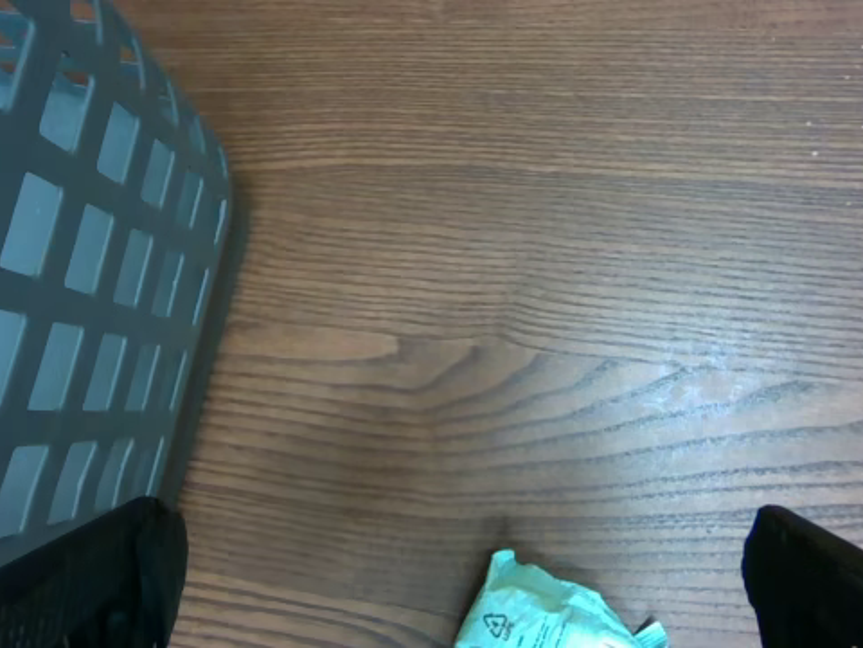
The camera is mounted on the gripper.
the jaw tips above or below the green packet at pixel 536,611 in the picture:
above
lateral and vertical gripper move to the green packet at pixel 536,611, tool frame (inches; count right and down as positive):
1.2, 5.2
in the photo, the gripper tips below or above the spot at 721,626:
above
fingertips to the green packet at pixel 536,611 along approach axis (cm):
8.8
